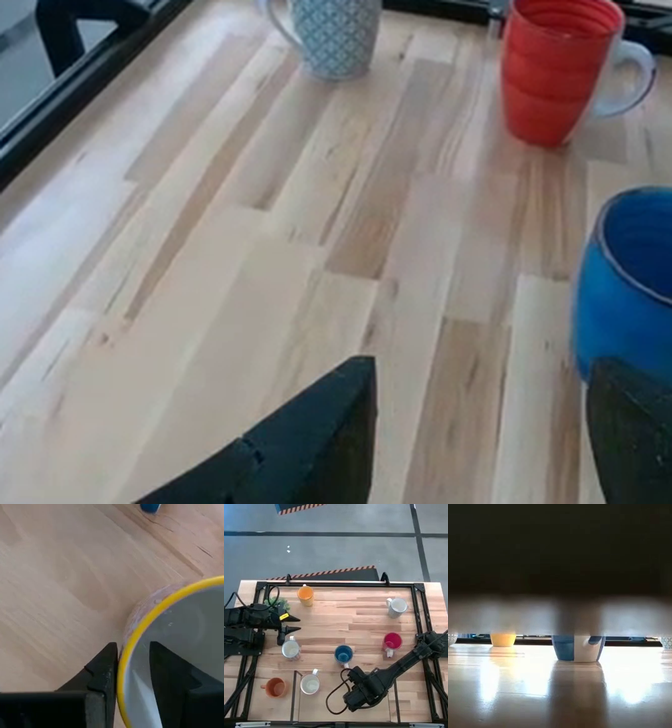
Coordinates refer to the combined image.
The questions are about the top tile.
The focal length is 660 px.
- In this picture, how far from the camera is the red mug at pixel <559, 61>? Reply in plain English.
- The red mug at pixel <559, 61> appears at a camera distance of 0.456 m.
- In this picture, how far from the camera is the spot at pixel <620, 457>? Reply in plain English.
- The spot at pixel <620, 457> appears at a camera distance of 0.086 m.
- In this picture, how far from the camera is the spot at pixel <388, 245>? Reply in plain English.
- The spot at pixel <388, 245> appears at a camera distance of 0.450 m.
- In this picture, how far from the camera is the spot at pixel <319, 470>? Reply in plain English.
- The spot at pixel <319, 470> appears at a camera distance of 0.068 m.
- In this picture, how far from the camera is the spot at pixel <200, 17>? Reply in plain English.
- The spot at pixel <200, 17> appears at a camera distance of 0.676 m.
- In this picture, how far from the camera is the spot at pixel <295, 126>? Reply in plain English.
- The spot at pixel <295, 126> appears at a camera distance of 0.547 m.
